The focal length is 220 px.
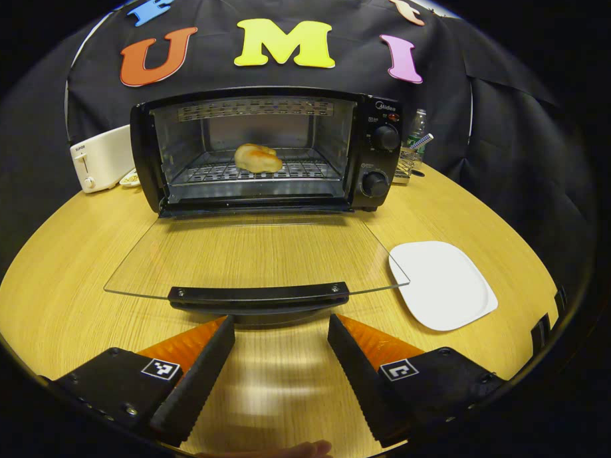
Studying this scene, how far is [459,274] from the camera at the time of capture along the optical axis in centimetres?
19.2

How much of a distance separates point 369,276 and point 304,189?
0.151m

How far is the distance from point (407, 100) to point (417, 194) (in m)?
0.520

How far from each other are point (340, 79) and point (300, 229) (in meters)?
0.614

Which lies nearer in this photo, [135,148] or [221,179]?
[135,148]

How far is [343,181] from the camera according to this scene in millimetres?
260

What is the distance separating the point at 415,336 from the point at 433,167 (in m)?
0.836

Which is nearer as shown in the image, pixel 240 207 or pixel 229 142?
pixel 240 207

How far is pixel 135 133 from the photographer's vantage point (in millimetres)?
158

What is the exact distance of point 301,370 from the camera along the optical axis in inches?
4.65

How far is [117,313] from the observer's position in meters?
0.122

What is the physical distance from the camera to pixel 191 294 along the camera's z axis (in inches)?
5.01

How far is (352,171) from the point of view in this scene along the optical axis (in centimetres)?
24.3

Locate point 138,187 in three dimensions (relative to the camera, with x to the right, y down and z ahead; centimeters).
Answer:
(-35.0, -10.2, 33.9)

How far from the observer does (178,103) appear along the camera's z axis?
15.3 centimetres

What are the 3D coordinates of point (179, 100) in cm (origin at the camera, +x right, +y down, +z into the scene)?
(-12.7, -15.3, 15.2)

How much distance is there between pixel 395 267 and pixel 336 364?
0.406 feet

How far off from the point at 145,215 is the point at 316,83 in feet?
2.049

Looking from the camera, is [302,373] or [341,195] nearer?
[302,373]

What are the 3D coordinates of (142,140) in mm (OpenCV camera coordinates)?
(-182, -117, 168)

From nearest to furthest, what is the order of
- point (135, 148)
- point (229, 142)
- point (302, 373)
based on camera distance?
1. point (302, 373)
2. point (135, 148)
3. point (229, 142)

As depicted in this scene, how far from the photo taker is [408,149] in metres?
0.358

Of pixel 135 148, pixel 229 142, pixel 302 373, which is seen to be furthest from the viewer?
pixel 229 142
